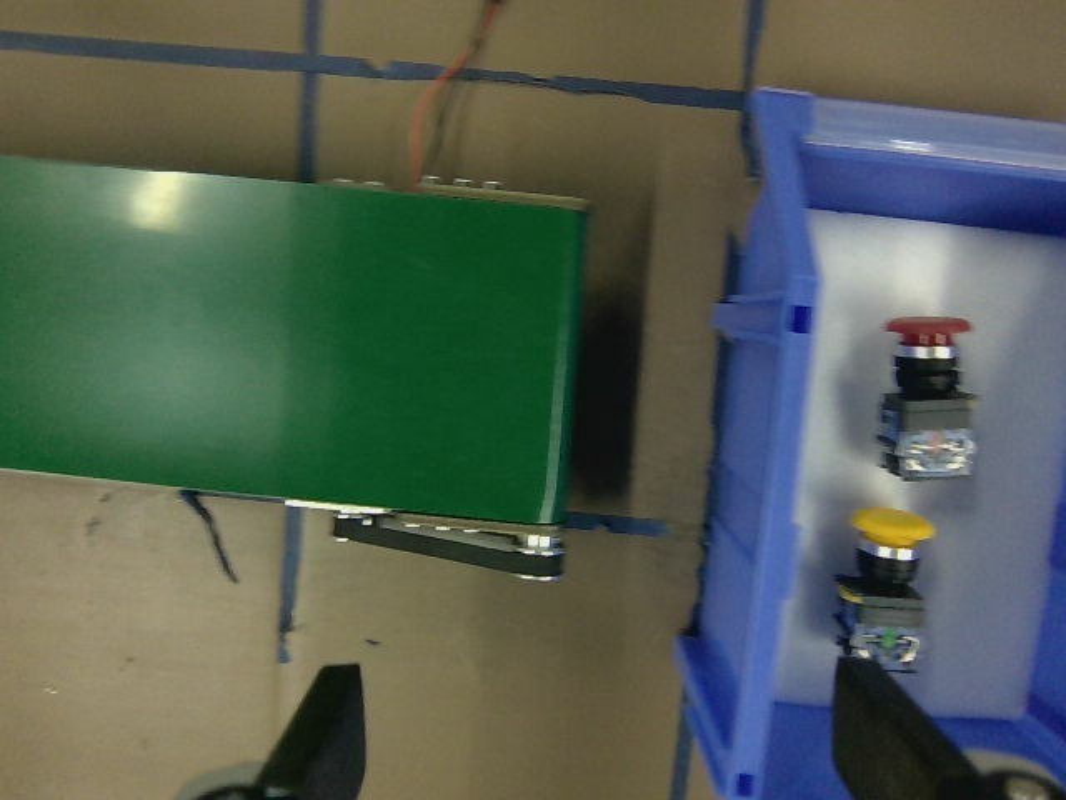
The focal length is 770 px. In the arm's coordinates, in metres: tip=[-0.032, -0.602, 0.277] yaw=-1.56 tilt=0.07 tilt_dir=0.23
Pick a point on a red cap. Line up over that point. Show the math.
Red cap: at (920, 332)
Going straight down, the gripper lands at: (569, 498)
Gap right in the image ≈ 0.171 m
Gap up in the image ≈ 0.076 m
Image right, in the arm's axes = (cos(yaw), sin(yaw)) = (cos(-1.56), sin(-1.56)) = (0.011, -1.000)
Image up, in the arm's axes = (-sin(yaw), cos(yaw)) = (1.000, 0.011)
Move = gap right × image right + gap up × image up = 0.171 × (0.011, -1.000) + 0.076 × (1.000, 0.011) = (0.078, -0.170) m
New position = tip + move = (-0.032, -0.602) + (0.078, -0.170) = (0.046, -0.772) m
Length of the move = √(0.078² + (-0.170)²) = 0.187 m
Already lined up (within 0.02 m)? 0.187 ≥ 0.02, so no
